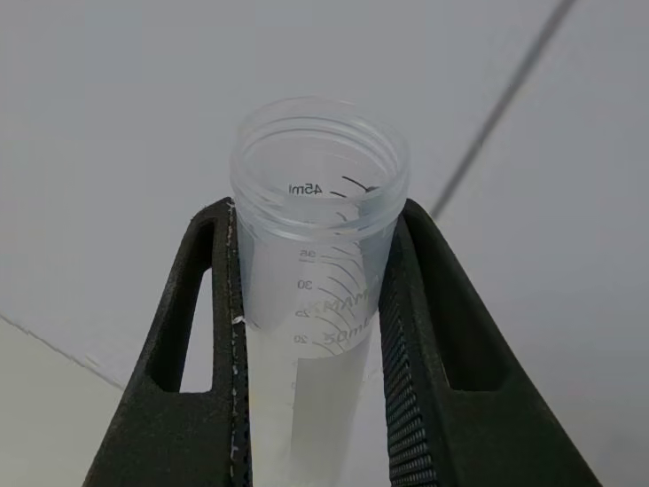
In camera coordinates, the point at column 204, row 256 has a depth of 16 cm.
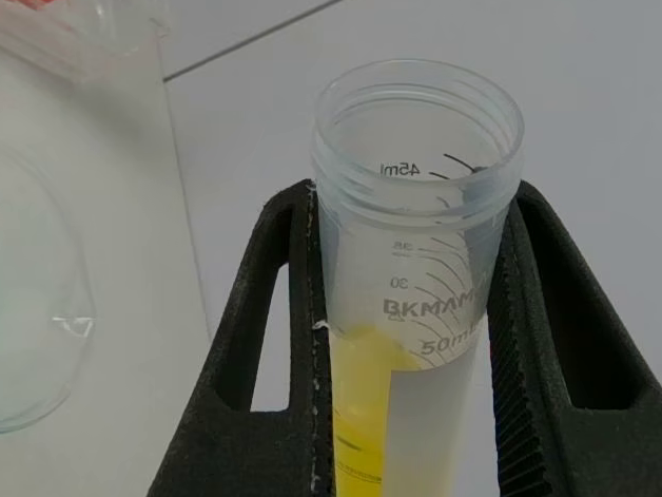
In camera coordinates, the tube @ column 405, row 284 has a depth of 11 cm.
